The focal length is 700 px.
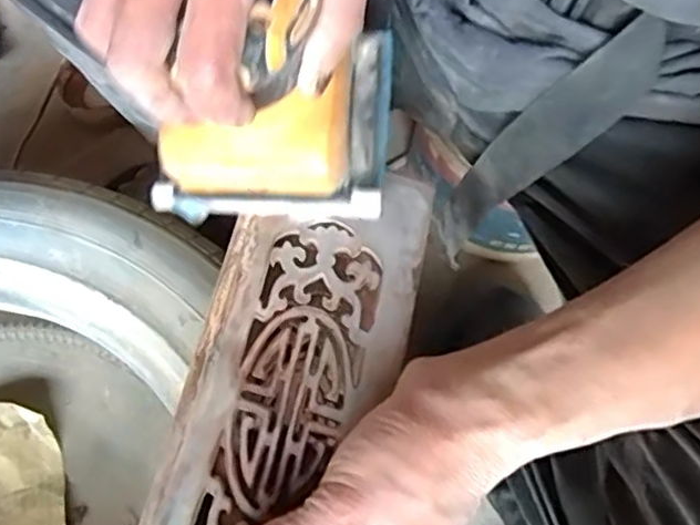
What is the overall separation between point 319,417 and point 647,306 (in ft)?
0.459

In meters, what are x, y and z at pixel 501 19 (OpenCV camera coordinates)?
(0.074, -0.121, 0.350)

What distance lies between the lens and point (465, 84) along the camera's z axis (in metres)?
0.364

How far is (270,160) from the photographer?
0.300m

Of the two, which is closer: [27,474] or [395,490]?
[395,490]

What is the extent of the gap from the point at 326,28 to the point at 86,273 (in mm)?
284

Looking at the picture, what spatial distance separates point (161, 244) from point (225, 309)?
0.159 meters

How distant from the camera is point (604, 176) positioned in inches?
14.70

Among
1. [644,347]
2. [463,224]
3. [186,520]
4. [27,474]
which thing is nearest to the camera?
[644,347]

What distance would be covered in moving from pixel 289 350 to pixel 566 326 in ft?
0.390

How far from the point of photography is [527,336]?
11.80 inches

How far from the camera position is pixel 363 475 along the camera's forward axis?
28.5 cm

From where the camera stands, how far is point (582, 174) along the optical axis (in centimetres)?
37.7

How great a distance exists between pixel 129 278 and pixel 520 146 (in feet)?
0.861

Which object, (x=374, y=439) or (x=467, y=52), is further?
(x=467, y=52)

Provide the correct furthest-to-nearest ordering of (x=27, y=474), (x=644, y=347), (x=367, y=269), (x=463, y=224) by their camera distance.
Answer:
(x=27, y=474) > (x=463, y=224) > (x=367, y=269) > (x=644, y=347)

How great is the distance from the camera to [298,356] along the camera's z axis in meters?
0.330

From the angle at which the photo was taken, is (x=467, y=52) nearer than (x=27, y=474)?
Yes

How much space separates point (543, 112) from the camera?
35.8 cm

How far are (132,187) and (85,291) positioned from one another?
227 millimetres

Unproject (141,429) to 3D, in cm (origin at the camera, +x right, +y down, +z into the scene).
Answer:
(-19.6, 15.5, 64.6)

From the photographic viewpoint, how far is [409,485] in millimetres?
283

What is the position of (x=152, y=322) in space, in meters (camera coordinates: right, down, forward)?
(-0.133, 0.040, 0.457)
